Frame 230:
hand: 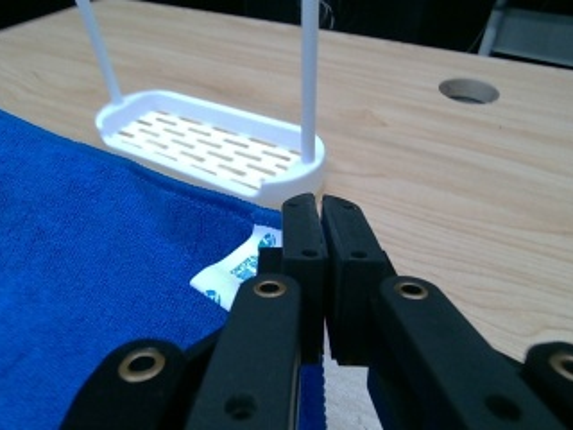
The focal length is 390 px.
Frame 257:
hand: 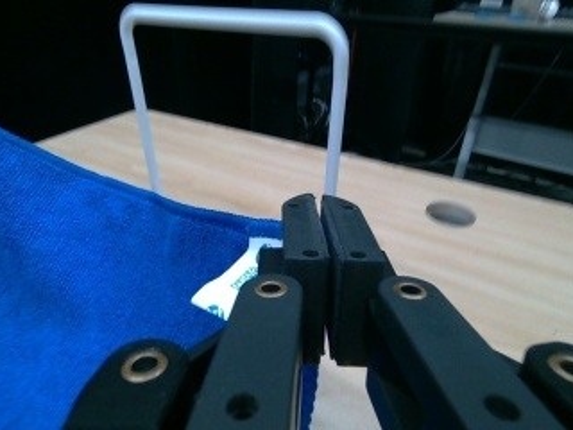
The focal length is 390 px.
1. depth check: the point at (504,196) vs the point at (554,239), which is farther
point at (504,196)
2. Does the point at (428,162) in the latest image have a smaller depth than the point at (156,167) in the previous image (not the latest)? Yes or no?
no
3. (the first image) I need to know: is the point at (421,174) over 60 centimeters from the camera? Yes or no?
no
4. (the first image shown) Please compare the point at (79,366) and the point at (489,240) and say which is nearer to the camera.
point at (79,366)
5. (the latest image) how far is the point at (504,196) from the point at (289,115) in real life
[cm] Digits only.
127.4
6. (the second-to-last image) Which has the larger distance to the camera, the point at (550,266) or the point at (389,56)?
point at (389,56)
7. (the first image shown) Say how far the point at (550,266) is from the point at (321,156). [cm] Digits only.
13.1
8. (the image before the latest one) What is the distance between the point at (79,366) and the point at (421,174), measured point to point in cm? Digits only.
21.5
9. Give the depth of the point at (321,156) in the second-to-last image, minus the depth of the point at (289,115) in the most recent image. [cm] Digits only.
-140.4
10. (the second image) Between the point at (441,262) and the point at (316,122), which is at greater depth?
point at (316,122)
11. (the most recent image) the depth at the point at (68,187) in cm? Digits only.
19.3
